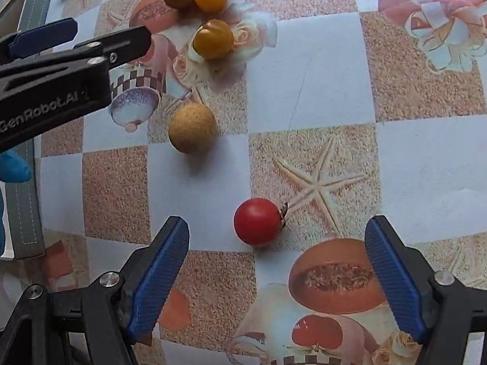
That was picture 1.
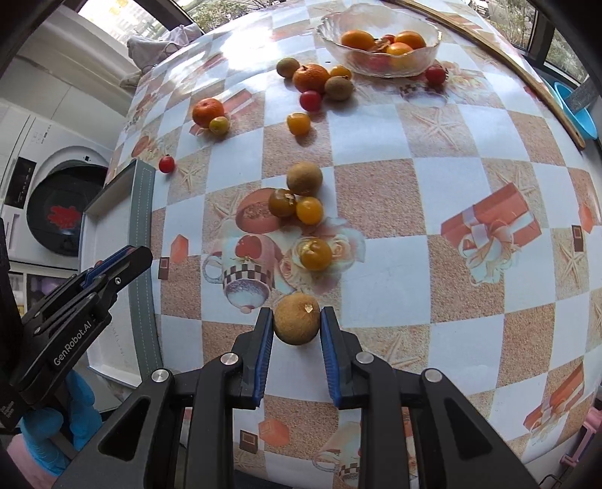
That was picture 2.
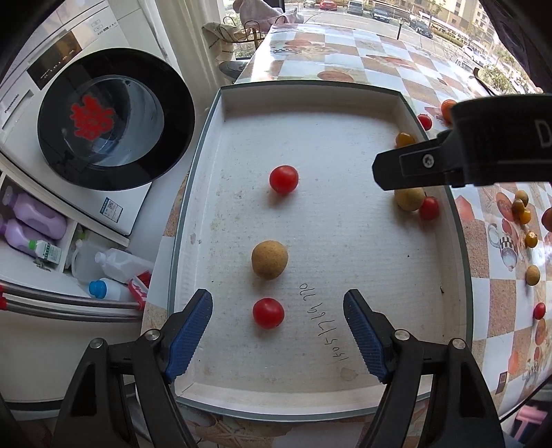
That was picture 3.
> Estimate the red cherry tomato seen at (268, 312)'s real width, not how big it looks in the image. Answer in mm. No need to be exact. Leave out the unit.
20
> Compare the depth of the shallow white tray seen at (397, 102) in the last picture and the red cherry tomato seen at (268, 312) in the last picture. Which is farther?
shallow white tray
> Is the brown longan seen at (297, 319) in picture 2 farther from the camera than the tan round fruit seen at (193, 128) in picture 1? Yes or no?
No
